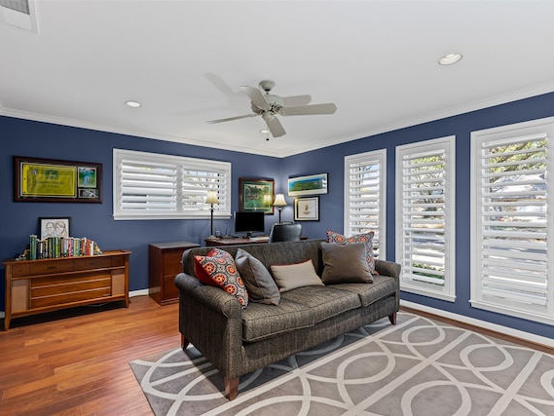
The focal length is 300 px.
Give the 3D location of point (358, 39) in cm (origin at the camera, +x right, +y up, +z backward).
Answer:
(58, 120, -217)

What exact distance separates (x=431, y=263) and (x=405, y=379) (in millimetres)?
1865

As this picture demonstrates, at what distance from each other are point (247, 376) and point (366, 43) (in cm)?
267

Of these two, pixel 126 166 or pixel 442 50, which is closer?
pixel 442 50

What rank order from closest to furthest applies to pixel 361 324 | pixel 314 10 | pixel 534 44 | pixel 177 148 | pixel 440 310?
pixel 314 10 < pixel 534 44 < pixel 361 324 < pixel 440 310 < pixel 177 148

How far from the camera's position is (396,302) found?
3.42 meters

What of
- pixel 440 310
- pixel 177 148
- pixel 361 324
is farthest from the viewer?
pixel 177 148

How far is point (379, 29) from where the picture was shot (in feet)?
6.76

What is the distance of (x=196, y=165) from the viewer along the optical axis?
502 centimetres

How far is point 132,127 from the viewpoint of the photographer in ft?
13.8

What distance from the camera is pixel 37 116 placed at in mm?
3627

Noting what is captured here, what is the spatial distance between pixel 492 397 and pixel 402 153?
290 centimetres

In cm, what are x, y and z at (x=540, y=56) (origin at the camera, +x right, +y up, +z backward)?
(209, 121, -248)

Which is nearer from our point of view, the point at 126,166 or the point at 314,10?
the point at 314,10

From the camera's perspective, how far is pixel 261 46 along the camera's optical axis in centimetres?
221

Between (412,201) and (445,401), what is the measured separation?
254 cm

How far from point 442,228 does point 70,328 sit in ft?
14.6

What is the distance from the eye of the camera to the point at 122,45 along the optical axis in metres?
2.17

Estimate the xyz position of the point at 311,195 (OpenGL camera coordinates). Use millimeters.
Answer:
(616, 232, -5525)

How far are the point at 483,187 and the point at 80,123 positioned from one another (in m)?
5.05

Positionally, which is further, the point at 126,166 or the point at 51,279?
the point at 126,166

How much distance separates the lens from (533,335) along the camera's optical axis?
3.11 metres

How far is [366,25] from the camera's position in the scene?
6.60ft
